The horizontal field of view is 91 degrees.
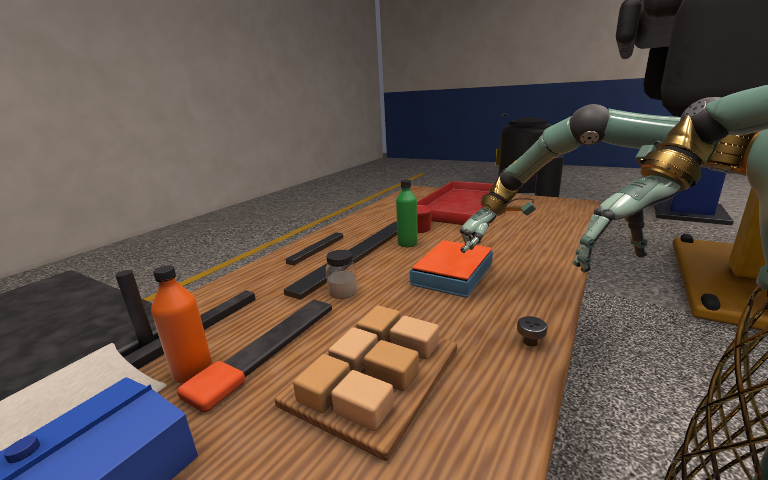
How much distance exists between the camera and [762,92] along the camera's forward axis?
0.406 meters

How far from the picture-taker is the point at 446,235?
1345 millimetres

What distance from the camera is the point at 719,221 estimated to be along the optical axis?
11.812 feet

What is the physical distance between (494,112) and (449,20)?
1.827 m

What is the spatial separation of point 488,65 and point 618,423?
6.491 m

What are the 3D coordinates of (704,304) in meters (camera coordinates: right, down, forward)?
(1.859, 0.374, 2.186)

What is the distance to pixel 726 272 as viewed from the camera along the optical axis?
254.4cm

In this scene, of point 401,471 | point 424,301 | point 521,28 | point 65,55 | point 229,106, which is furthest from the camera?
point 521,28

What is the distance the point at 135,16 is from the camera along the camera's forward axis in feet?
12.742

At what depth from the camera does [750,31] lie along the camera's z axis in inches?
47.95

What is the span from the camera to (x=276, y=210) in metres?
4.857

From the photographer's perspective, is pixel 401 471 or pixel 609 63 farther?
pixel 609 63

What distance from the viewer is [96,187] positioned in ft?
12.485

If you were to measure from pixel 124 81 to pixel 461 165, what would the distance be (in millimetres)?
5223

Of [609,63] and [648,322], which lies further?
[609,63]

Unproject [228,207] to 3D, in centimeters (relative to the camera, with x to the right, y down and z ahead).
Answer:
(-211.1, -44.1, 511.7)

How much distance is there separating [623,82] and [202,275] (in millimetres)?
6452

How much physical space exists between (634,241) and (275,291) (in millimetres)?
821

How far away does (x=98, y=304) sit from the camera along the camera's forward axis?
0.939 metres

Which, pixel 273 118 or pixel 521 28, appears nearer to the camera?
pixel 273 118

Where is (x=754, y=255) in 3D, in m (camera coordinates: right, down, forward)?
(2.332, 0.098, 2.372)

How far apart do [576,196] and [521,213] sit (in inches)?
147.48

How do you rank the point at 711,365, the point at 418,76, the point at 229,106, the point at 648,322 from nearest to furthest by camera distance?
1. the point at 711,365
2. the point at 648,322
3. the point at 229,106
4. the point at 418,76
